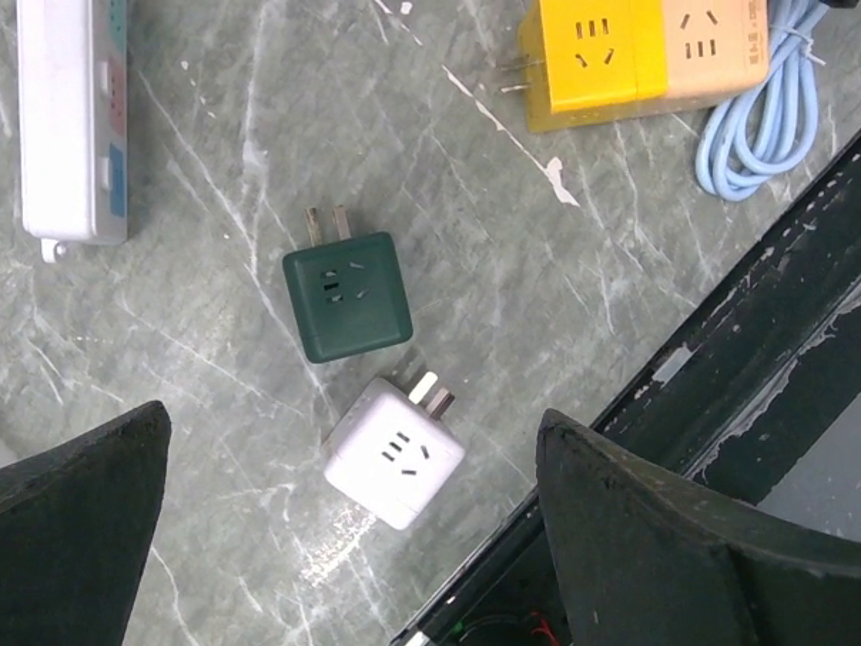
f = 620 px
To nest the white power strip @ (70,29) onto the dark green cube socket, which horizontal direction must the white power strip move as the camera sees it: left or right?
right

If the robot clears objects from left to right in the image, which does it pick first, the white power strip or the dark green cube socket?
the white power strip

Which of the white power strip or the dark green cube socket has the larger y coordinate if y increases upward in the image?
the white power strip

